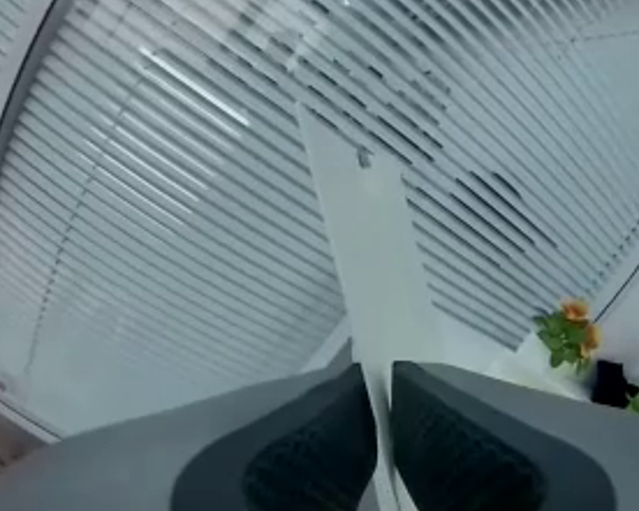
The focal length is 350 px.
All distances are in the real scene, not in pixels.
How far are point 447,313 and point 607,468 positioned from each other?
57.1 centimetres

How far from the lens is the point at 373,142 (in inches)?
17.66

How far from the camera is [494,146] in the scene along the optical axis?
0.458 metres

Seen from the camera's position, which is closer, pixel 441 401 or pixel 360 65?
pixel 441 401

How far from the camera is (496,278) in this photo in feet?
1.853

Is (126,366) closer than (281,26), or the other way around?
(281,26)

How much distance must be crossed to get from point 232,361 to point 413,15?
22.89 inches

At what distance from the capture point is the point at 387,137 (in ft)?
1.462

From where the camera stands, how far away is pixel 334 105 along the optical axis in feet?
1.391

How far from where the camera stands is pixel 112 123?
16.35 inches

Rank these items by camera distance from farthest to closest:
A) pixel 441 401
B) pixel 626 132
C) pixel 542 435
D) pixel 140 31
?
1. pixel 626 132
2. pixel 140 31
3. pixel 441 401
4. pixel 542 435

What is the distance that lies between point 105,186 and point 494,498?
1.728 ft

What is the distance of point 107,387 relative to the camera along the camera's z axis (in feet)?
1.917

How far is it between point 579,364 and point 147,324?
65.5 cm

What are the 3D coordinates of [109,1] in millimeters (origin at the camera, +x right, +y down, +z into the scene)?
(-276, -296, 342)

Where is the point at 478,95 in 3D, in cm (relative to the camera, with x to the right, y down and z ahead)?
(22.1, -22.4, 42.2)

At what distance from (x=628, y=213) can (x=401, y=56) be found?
1.838ft

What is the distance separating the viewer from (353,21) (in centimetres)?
37.3

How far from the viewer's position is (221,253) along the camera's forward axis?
50.0 centimetres

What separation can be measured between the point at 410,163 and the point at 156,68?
0.360 metres

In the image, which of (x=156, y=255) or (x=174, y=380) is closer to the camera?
(x=156, y=255)

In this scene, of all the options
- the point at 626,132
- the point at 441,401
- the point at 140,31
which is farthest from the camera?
the point at 626,132

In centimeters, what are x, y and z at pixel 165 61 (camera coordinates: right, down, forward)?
(-20.0, -23.0, 38.4)
